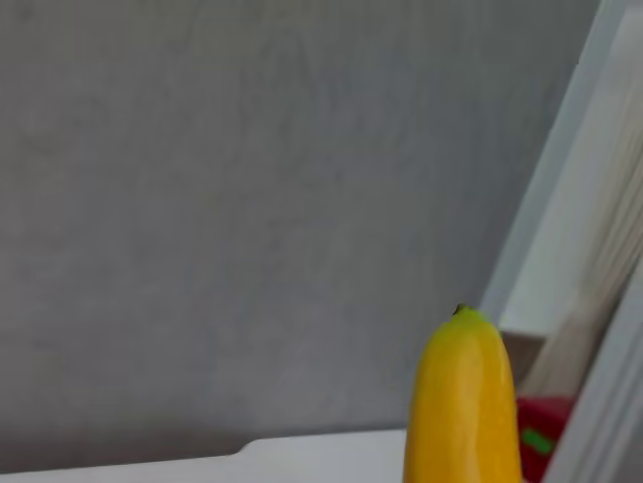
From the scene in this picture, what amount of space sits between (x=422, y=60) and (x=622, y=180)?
126.6 cm

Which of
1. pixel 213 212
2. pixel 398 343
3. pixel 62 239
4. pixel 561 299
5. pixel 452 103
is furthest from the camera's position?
pixel 561 299

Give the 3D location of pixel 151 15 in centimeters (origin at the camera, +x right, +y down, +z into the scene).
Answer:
(-12.6, -17.7, 47.7)

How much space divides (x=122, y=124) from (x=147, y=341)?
0.202 metres

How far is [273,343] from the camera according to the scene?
0.680 m

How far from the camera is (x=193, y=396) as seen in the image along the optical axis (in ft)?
2.068

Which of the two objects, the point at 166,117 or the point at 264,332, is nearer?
the point at 166,117

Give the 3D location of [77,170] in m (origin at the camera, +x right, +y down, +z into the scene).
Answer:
(-0.185, -0.057, 0.481)

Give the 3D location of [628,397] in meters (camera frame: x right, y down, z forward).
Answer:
(0.629, 0.308, 1.239)

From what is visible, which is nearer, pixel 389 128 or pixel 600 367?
pixel 389 128

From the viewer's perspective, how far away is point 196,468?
2.015 feet

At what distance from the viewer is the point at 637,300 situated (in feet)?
4.128

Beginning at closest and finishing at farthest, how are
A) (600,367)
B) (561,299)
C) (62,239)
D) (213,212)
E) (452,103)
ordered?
(62,239) < (213,212) < (452,103) < (600,367) < (561,299)

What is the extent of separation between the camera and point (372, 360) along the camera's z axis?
806 millimetres

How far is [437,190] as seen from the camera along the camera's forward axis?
76.9cm

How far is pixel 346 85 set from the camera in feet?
2.044

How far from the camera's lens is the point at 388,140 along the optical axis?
68.7 centimetres

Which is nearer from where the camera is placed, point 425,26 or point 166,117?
point 166,117

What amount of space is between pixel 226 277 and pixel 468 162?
365mm

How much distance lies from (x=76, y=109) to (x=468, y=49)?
1.500 ft

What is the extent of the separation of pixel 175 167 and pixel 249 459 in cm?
33.6

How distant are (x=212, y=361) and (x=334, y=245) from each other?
184mm

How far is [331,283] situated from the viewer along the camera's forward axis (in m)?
0.706
